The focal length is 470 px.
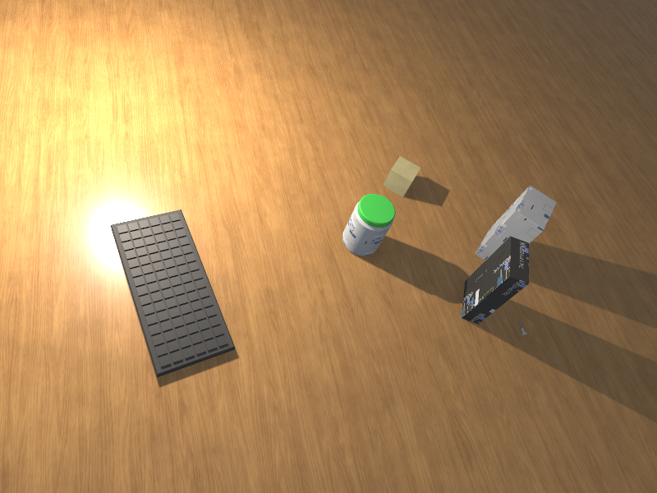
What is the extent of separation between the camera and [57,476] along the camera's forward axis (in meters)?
0.656

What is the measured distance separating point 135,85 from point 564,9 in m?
1.675

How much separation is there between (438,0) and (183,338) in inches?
57.88

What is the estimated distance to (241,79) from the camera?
3.889 feet

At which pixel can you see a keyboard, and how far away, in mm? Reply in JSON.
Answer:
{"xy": [171, 292], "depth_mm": 823}

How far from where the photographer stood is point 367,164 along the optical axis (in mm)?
1133

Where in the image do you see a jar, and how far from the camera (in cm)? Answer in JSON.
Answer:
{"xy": [369, 224], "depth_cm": 89.7}

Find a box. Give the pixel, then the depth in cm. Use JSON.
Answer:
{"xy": [519, 221], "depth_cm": 94.1}

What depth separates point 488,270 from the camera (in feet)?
3.001

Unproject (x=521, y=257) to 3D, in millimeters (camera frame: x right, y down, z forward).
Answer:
(347, 20, 849)

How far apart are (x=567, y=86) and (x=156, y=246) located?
1.397 m

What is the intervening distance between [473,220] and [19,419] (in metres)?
0.953

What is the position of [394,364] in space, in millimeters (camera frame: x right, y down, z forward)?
(122, 217, 871)

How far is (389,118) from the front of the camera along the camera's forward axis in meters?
1.244

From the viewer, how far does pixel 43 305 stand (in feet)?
2.544

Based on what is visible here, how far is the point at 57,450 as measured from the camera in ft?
2.207

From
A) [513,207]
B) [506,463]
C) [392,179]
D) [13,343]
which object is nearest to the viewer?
[13,343]

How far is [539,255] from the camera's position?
110.9cm

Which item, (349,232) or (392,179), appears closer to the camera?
(349,232)
